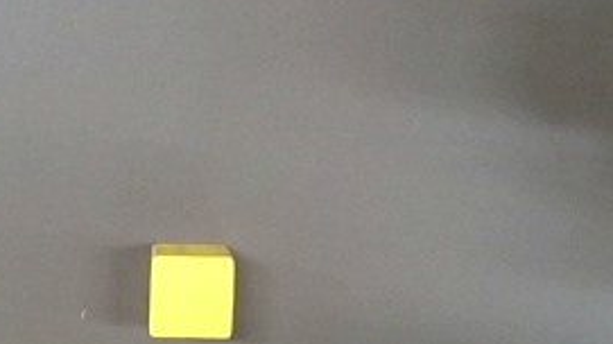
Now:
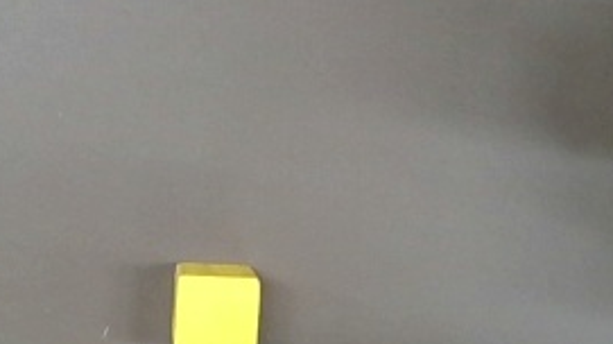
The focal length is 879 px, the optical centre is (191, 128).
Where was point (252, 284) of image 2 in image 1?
[226, 263]
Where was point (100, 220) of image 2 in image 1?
[75, 203]
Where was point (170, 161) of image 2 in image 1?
[144, 143]
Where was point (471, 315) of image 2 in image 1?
[449, 290]
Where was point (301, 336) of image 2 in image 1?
[279, 314]
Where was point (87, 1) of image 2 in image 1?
out of view
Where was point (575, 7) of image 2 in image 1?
out of view
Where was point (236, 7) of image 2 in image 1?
out of view
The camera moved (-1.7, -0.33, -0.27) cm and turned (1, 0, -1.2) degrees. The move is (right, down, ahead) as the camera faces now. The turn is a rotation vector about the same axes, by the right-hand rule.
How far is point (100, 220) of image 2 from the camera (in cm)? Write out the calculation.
In image 1: (75, 203)
Lens distortion: small
With the camera's turn undone = (75, 203) rotated by (-1, 0, 1.2) degrees = (73, 216)
Disparity in x = 73 - 100 = -27 px
Pixels from centre = 73 - 191 = -118 px
Depth = (focal length × move right - pixels from centre × move ahead) / disparity = (879 × (-1.7) - (-118) × (-0.27)) / (-27) = (-1494.3 - 31.86) / (-27) = -1526.16 / (-27) = 56.5 cm
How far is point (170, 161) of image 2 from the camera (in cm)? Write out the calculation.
In image 1: (144, 143)
Lens distortion: small
With the camera's turn undone = (144, 143) rotated by (-1, 0, 1.2) degrees = (144, 157)
Disparity in x = 144 - 170 = -26 px
Pixels from centre = 144 - 191 = -47 px
Depth = (focal length × move right - pixels from centre × move ahead) / disparity = (879 × (-1.7) - (-47) × (-0.27)) / (-26) = (-1494.3 - 12.69) / (-26) = -1506.99 / (-26) = 58.0 cm
